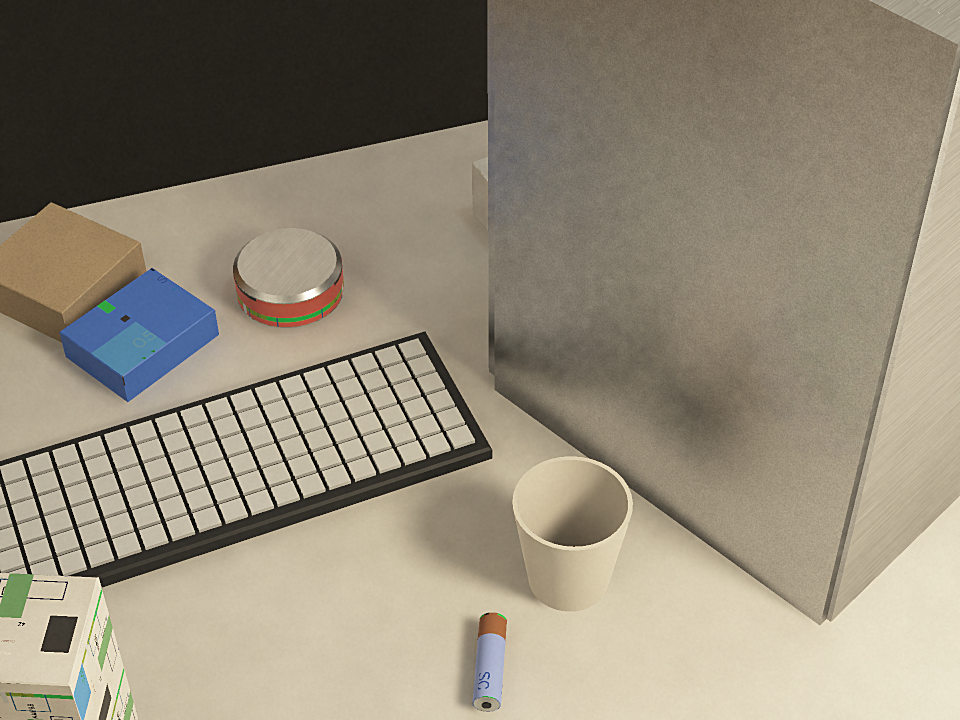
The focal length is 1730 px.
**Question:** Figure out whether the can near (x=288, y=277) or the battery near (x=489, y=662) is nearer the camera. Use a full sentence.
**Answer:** Between the battery near (x=489, y=662) and the can near (x=288, y=277), the one more in the foreground is the battery.

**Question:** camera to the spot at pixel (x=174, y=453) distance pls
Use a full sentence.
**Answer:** The z-distance from the camera to the spot at pixel (x=174, y=453) is 1.24 meters.

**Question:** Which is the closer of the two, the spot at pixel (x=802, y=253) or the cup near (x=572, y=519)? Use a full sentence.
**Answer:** Of the spot at pixel (x=802, y=253) and the cup near (x=572, y=519), the lower depth value goes to the spot at pixel (x=802, y=253).

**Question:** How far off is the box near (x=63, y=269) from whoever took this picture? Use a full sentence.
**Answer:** In camera coordinates, the box near (x=63, y=269) has a depth of 1.34 meters.

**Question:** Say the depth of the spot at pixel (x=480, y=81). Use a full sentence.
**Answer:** The estimated depth of the spot at pixel (x=480, y=81) from the camera is 1.94 meters.

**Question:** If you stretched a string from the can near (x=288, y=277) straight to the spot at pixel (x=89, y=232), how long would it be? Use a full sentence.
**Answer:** The direct distance between the can near (x=288, y=277) and the spot at pixel (x=89, y=232) works out to 0.17 meters.

